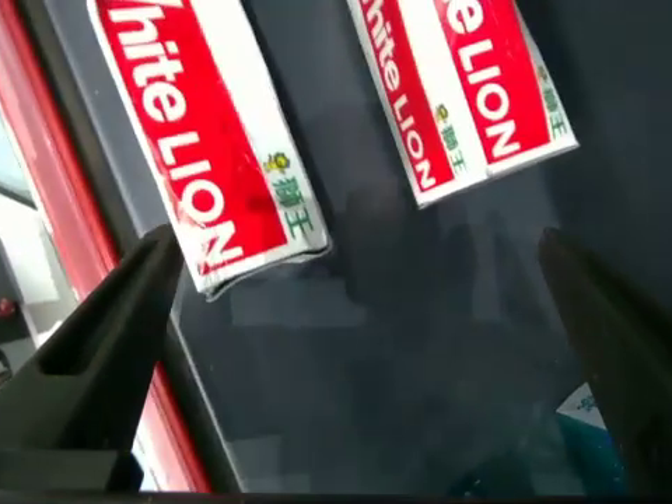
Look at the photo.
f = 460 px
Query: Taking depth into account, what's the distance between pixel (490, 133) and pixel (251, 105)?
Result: 70 millimetres.
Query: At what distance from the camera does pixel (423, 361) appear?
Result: 185 millimetres.
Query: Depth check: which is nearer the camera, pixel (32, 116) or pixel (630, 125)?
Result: Pixel (32, 116).
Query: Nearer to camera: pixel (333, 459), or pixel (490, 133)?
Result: Pixel (490, 133).
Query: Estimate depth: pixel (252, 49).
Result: 119 millimetres.
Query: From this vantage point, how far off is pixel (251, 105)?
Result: 116 millimetres.
